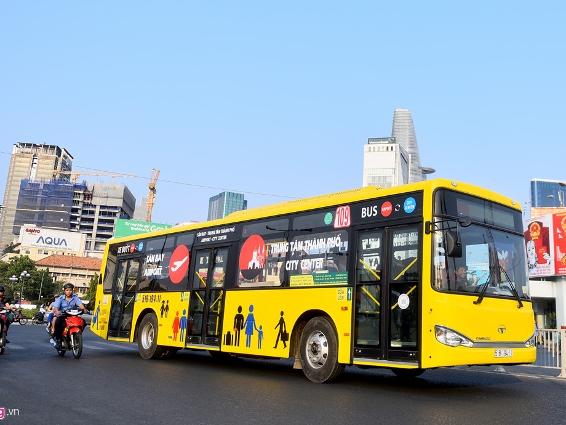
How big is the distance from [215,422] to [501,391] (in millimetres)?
5422

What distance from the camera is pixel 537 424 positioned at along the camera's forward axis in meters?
6.40

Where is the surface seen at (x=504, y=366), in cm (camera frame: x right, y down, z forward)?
(585, 408, 1535)

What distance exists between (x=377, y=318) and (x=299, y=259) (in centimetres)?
219

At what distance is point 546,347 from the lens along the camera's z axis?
1303 cm

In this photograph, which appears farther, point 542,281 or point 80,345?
point 542,281

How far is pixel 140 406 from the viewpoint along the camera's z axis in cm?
701

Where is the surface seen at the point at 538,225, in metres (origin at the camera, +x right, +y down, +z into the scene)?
(23.41, 1.22, 53.29)

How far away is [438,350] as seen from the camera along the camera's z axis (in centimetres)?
818

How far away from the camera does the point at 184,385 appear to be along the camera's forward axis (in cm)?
914

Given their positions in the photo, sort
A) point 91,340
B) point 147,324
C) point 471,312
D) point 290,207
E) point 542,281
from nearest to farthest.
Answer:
1. point 471,312
2. point 290,207
3. point 147,324
4. point 91,340
5. point 542,281

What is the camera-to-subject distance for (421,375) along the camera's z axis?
12.1 meters

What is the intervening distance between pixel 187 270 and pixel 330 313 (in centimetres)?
499

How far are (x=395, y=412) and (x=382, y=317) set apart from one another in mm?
2132

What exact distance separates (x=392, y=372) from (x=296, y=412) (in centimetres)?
655

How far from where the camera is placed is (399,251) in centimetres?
912

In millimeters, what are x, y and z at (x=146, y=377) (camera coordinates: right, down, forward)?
(-2378, 2873, 10109)

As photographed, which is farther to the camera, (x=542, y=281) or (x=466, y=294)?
(x=542, y=281)

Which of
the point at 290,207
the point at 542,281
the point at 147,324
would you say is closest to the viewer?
the point at 290,207

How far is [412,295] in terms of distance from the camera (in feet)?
28.5

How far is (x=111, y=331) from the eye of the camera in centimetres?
1598

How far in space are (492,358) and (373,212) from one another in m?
2.93

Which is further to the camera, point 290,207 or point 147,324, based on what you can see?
point 147,324
